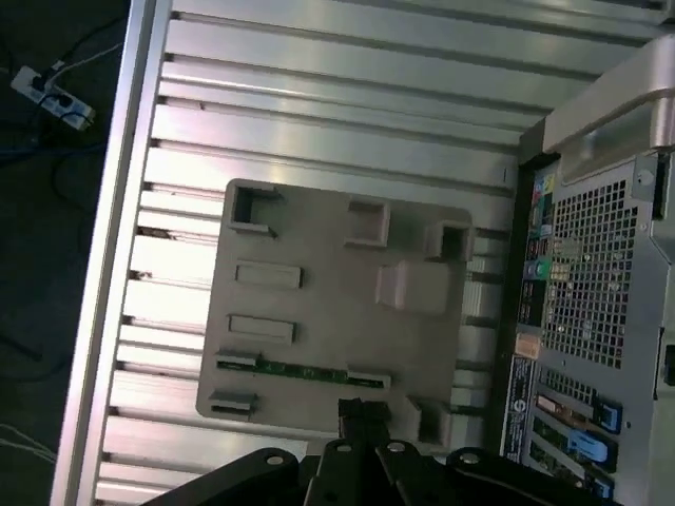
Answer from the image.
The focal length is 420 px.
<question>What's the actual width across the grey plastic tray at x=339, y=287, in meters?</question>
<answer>0.214</answer>
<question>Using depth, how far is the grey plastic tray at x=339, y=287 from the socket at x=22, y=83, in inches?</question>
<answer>50.8</answer>
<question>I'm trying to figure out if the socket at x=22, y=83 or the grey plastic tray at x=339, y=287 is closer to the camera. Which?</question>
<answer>grey plastic tray</answer>
